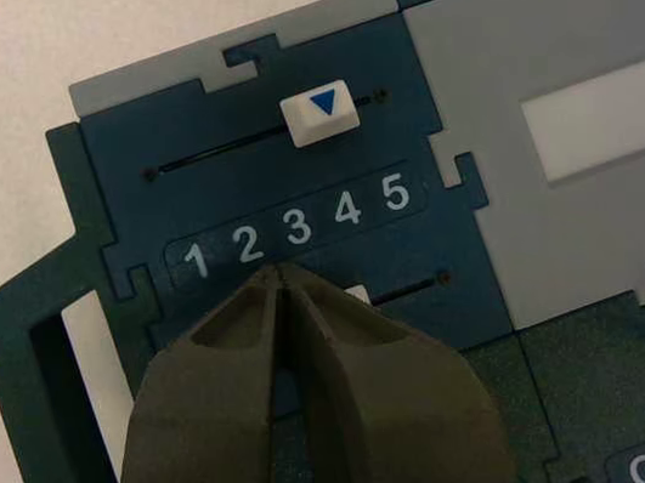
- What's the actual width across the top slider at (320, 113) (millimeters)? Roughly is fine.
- about 18 millimetres
